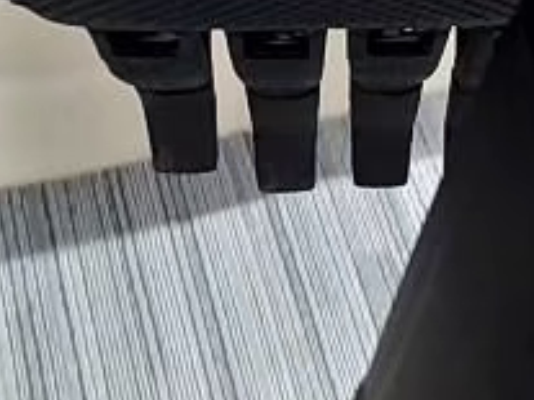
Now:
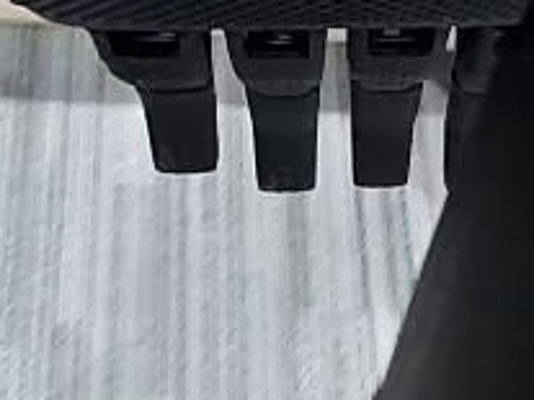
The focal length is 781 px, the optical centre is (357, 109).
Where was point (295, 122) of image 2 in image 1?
on the gripper
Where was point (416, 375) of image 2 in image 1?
on the gripper
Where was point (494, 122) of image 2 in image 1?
on the gripper
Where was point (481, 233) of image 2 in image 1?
on the gripper
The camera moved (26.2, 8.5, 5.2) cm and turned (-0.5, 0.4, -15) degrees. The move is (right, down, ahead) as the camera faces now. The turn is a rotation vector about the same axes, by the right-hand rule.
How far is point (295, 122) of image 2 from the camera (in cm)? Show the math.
Match in image 1: it moves with the camera, so can't triangulate
Estimated depth ≈ 16.4 cm
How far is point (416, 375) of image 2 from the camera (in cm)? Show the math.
Match in image 1: it moves with the camera, so can't triangulate
Estimated depth ≈ 8.3 cm
